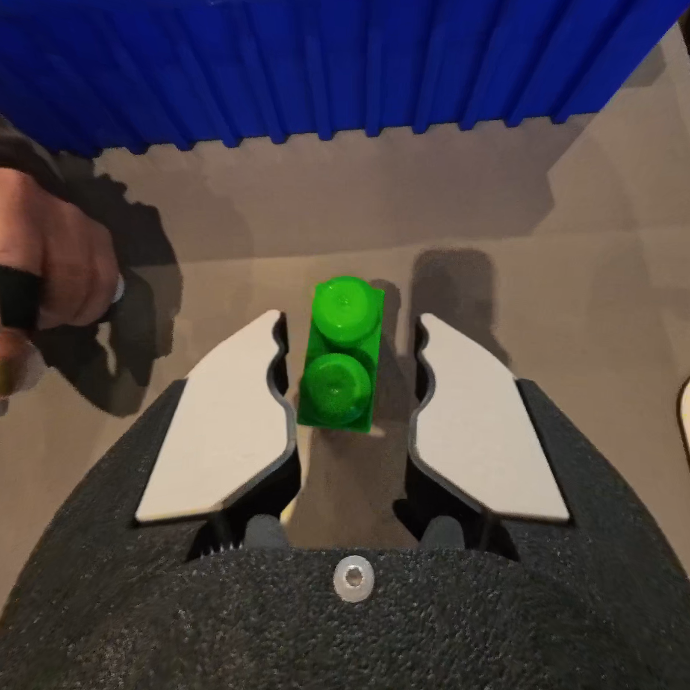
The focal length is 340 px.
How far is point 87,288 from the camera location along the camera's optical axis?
17.8cm

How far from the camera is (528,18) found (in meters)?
0.17

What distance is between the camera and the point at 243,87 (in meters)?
0.20

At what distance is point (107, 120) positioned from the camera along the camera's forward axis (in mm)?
214

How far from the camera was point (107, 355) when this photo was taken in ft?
0.70

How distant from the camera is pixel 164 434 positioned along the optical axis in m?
0.08

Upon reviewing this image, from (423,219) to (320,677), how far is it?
223mm

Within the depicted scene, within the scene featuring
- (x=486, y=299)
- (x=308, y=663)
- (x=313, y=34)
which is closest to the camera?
(x=308, y=663)

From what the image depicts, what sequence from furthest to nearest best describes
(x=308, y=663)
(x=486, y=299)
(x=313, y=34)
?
(x=486, y=299)
(x=313, y=34)
(x=308, y=663)

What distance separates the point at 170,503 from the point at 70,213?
17.5cm

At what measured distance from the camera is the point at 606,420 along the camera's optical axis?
19.3cm

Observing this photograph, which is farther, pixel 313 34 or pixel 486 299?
pixel 486 299

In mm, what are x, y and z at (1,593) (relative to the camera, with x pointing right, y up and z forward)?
(-181, -131, 190)

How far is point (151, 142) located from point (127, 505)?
25.8 cm

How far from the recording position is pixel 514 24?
0.551 feet

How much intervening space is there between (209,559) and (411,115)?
259mm

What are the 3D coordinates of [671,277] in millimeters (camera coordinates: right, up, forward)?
(203, 42, 206)

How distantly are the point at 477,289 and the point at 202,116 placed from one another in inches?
7.96

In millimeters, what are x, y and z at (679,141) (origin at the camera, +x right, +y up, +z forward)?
(226, 137, 223)

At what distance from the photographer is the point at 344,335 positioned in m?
0.13

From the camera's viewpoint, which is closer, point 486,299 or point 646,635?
point 646,635

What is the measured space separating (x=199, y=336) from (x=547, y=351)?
0.21 m
